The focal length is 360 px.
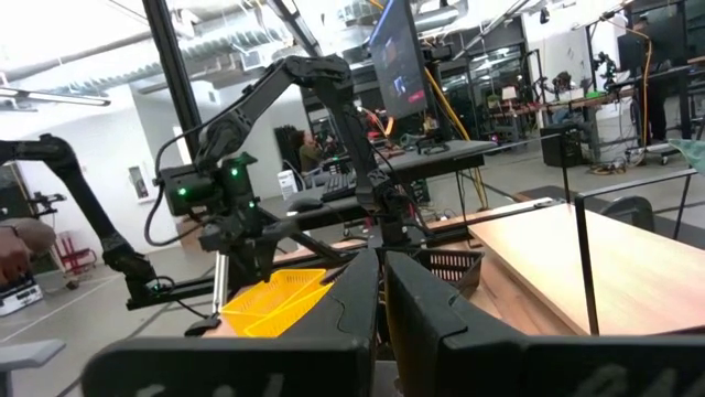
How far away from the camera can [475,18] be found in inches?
180.47

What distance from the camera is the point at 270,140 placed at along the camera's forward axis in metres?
4.326

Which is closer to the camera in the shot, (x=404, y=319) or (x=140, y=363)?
(x=140, y=363)

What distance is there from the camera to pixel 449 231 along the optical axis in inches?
30.70

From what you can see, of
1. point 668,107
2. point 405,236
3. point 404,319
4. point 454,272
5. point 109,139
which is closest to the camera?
point 404,319

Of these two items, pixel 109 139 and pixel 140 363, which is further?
pixel 109 139

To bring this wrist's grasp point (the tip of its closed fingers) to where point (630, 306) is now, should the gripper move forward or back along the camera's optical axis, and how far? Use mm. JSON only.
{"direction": "forward", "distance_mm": 252}

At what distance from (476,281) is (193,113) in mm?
653

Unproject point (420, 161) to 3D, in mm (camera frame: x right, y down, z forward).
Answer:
(215, -120, 1097)

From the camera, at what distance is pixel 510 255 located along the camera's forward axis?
1.817 feet

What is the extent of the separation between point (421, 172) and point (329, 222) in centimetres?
31.8

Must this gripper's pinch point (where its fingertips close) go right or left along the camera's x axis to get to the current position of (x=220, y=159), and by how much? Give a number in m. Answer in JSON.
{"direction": "left", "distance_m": 0.220}

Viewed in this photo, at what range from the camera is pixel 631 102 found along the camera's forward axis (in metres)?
3.544

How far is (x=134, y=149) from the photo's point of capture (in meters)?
4.547

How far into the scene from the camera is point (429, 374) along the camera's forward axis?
63 mm

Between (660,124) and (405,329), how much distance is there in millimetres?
4691

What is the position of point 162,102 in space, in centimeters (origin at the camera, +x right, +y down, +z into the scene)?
(-245.6, -129.3, 464.6)

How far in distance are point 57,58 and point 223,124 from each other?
14.926 feet

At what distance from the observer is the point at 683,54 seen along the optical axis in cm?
337.6

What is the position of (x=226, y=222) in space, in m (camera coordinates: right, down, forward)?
(-0.194, 0.033, 0.560)

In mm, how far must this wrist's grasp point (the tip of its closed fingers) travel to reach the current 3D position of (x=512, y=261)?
484

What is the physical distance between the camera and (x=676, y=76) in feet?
11.225

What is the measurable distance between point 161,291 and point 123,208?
14.587ft

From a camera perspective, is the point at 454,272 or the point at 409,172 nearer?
the point at 454,272

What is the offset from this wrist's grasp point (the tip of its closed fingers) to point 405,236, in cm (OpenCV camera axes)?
(10.9, 5.8, 65.7)

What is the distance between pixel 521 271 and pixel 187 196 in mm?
495

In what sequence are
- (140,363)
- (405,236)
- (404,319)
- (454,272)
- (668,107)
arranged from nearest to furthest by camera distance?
(140,363) → (404,319) → (454,272) → (405,236) → (668,107)
